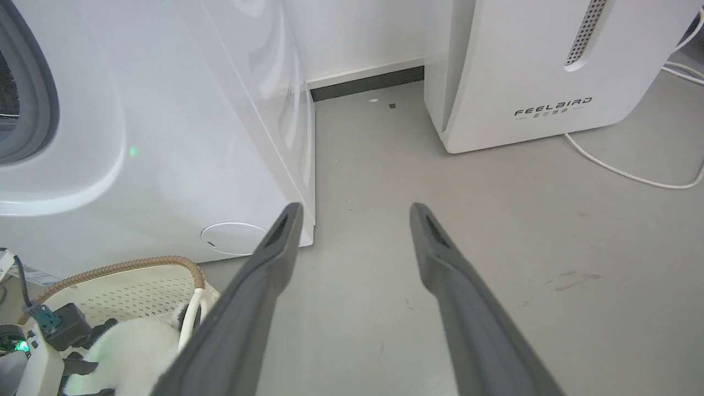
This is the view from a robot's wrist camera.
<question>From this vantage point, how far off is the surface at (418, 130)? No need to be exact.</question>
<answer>26 inches</answer>
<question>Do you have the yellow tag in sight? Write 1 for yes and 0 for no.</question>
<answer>0</answer>
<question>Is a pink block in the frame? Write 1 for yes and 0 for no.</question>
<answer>0</answer>
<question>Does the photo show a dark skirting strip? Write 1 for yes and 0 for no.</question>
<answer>1</answer>
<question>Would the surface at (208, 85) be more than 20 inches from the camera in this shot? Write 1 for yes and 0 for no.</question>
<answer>0</answer>
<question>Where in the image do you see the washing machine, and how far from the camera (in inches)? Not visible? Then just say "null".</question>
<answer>(164, 138), 11 inches</answer>
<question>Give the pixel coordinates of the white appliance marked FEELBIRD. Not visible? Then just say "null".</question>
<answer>(523, 82)</answer>
